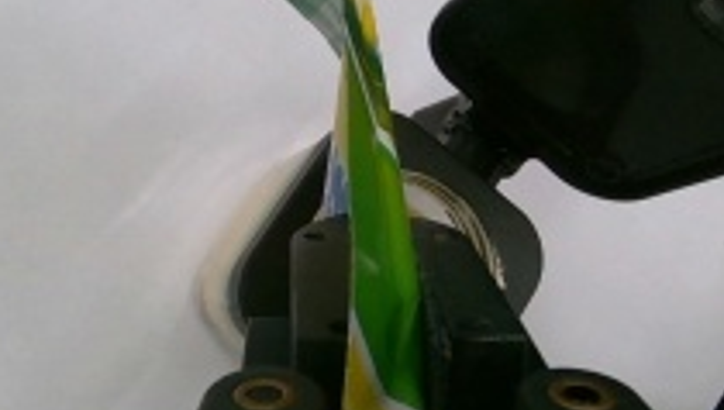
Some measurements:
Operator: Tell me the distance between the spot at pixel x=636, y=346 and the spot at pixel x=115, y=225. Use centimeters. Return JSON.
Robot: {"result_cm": 22.3}
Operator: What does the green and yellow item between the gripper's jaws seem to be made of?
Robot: It seems to be made of thin, flexible plastic film.
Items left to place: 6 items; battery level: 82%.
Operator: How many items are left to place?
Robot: 6 items
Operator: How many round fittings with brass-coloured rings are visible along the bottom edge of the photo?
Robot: Two
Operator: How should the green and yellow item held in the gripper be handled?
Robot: It should be held with gentle but steady pressure so that it is neither crushed nor dropped.
